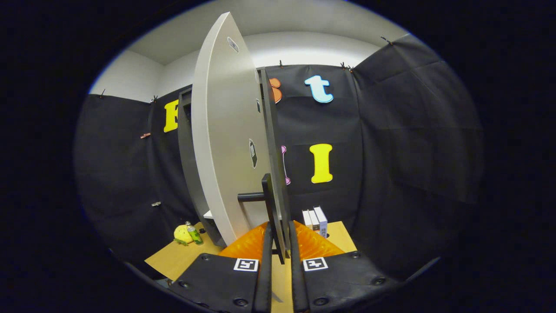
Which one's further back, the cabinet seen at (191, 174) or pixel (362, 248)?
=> That's pixel (362, 248).
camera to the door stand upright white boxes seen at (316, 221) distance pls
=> Looks like 52.5 cm.
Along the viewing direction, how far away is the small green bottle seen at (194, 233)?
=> Roughly 62.5 cm.
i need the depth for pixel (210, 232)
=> I'd estimate 53.5 cm.
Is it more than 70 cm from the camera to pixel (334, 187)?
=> yep
